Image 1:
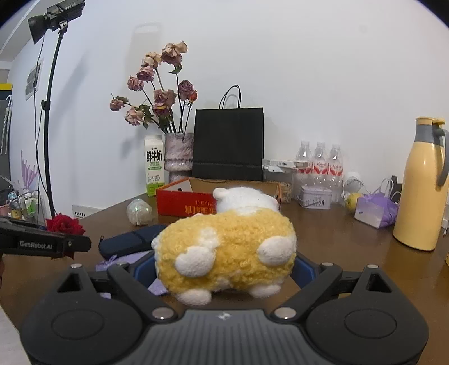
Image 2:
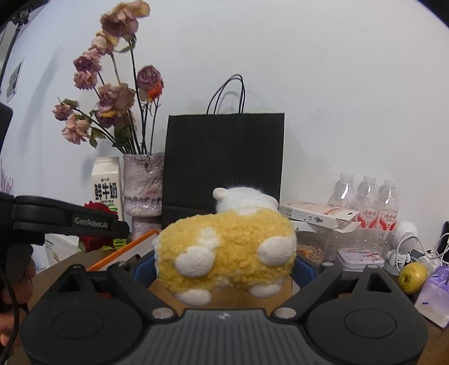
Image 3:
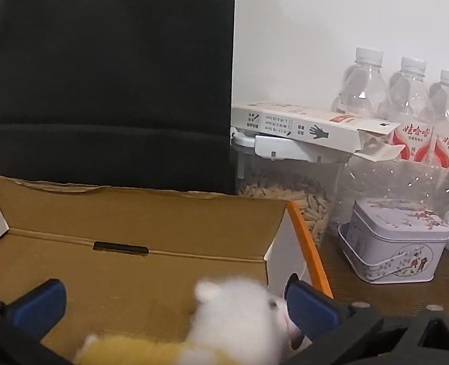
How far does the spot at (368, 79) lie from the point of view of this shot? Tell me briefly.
Close to 14.2 in.

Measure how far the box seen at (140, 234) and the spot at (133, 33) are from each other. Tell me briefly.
Roughly 7.5 in.

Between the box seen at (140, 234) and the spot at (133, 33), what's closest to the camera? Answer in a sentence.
The spot at (133, 33) is in front.

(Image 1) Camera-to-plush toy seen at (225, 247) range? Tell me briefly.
Somewhere near 4.2 in.

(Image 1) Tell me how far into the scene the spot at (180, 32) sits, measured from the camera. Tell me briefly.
28.7 in from the camera.

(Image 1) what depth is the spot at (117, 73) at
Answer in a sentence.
Its depth is about 33.6 in.

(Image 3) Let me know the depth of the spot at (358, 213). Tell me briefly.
Roughly 13.4 in from the viewpoint.

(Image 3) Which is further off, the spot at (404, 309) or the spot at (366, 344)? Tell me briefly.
The spot at (404, 309), by depth.

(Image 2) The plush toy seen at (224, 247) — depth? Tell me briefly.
Around 4.2 in.

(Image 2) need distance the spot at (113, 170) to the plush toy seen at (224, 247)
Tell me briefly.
About 17.5 in apart.

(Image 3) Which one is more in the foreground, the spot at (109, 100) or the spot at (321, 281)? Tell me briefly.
The spot at (321, 281).

